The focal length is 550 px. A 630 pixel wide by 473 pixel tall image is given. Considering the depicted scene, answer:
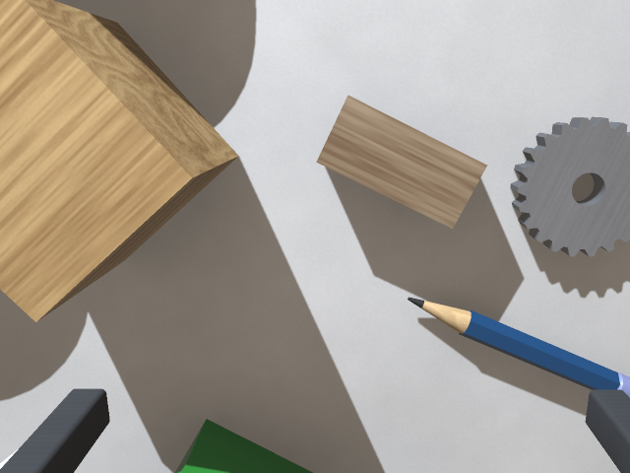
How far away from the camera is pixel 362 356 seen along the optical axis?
20.4 cm

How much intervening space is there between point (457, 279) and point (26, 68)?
0.477 ft

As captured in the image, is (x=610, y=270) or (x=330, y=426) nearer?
(x=610, y=270)

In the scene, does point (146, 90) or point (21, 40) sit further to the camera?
point (146, 90)

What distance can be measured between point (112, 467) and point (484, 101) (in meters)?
0.199

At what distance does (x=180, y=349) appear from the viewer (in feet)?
0.683

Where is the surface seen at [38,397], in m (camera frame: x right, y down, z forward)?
(-0.106, 0.062, 0.217)

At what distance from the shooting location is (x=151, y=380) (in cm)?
21.2

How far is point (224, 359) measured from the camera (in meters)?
0.208

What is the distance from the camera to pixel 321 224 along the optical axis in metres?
0.193

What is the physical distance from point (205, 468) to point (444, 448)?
0.091 meters

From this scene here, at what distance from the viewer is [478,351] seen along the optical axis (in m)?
0.201

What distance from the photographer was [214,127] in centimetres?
18.8

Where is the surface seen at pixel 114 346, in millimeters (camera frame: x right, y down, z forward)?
(-75, 41, 210)

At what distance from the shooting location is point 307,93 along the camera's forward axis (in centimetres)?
18.3

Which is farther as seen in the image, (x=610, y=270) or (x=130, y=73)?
(x=610, y=270)

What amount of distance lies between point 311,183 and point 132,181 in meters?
0.070
